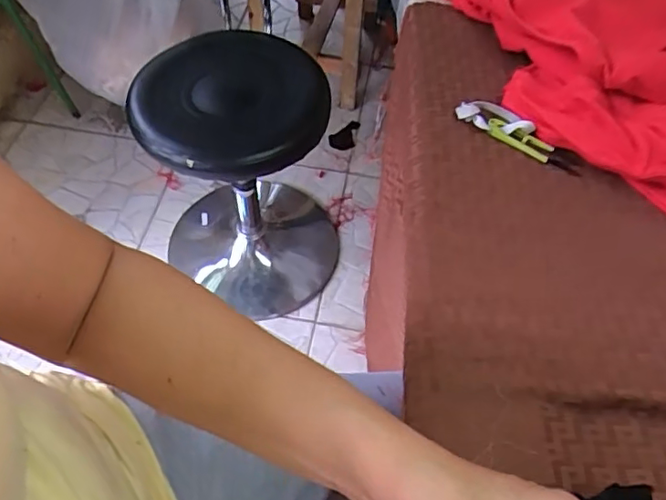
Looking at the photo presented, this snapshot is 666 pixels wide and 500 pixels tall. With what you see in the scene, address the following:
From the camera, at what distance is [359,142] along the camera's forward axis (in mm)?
1494

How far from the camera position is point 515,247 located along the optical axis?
500mm

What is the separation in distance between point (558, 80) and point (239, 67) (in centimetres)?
54.1

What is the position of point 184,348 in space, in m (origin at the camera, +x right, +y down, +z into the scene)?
(-0.081, 0.054, 0.310)

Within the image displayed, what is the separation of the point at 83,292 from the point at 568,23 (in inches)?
20.49

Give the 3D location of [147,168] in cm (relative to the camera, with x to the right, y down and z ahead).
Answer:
(-46.0, -20.2, 140.1)

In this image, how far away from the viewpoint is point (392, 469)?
0.244 meters

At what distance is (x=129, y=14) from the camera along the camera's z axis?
1.056 metres

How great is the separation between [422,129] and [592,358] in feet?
0.891

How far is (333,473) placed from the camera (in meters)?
0.269

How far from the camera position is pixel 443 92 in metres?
0.598

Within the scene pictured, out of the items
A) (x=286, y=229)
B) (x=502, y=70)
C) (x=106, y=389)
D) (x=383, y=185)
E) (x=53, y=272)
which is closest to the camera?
(x=53, y=272)

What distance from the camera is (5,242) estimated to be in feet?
0.888

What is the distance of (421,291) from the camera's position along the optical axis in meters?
0.466

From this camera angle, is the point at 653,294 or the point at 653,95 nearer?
the point at 653,294

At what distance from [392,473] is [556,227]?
34.5 centimetres

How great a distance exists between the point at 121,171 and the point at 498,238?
116.4cm

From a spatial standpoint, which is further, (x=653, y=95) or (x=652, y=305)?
(x=653, y=95)

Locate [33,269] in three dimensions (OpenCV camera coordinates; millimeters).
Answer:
(-155, 10, 293)

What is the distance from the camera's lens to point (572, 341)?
447mm

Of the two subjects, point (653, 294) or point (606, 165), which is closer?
point (653, 294)

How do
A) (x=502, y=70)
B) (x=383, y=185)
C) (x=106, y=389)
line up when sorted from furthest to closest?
(x=383, y=185) → (x=502, y=70) → (x=106, y=389)

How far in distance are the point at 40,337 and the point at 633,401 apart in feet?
1.339
